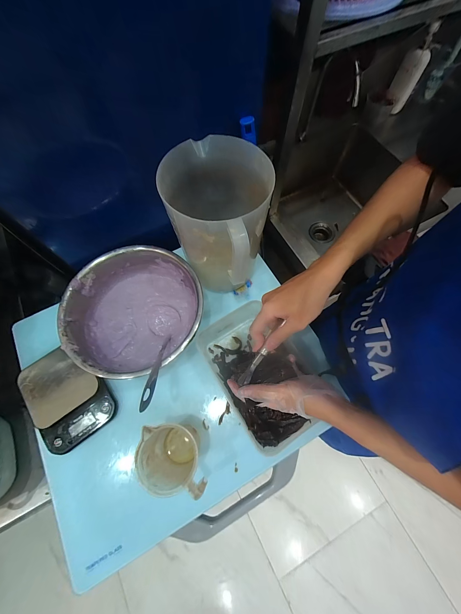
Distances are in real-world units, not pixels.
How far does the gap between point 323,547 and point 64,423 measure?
1196 millimetres

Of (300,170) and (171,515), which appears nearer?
(171,515)

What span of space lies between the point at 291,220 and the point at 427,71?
2.157 feet

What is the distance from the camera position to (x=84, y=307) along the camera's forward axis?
50.1cm

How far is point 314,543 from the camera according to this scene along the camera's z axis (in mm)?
1006

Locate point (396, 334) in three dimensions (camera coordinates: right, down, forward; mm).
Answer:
(202, 33, 291)

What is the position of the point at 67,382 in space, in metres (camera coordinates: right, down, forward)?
(-0.323, 0.150, 0.475)

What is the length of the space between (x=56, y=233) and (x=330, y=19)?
0.68 meters

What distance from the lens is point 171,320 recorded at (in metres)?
0.53

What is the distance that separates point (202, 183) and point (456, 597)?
1.77 meters

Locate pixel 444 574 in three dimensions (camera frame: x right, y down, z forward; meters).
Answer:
(0.886, 1.109, 0.993)

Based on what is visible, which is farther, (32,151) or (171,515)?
(32,151)

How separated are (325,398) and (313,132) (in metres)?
0.96

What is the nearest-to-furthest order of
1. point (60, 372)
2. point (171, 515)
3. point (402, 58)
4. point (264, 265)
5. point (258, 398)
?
point (258, 398) < point (171, 515) < point (60, 372) < point (264, 265) < point (402, 58)

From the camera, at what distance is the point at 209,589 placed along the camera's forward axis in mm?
1008

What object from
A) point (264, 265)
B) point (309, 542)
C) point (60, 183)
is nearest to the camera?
point (264, 265)

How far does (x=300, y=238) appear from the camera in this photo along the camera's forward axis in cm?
75.0

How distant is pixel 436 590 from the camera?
0.97 metres

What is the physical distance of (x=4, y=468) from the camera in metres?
0.48

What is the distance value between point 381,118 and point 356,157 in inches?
5.58

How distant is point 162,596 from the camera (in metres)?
1.01

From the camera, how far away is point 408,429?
0.900 ft

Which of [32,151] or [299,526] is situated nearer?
[32,151]
